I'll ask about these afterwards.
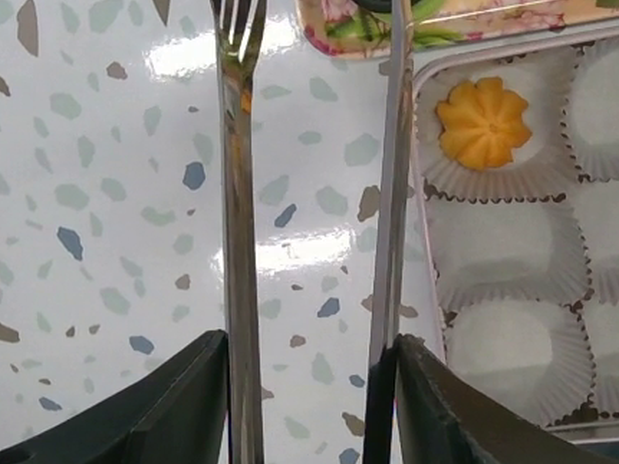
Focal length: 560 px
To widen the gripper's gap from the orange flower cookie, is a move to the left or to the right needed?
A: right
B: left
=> B: left
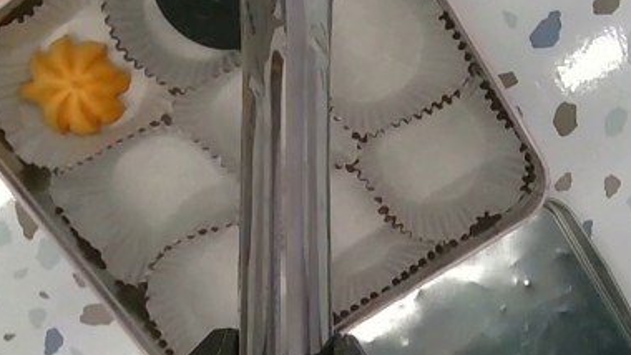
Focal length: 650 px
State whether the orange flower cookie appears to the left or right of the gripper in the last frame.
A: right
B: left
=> B: left
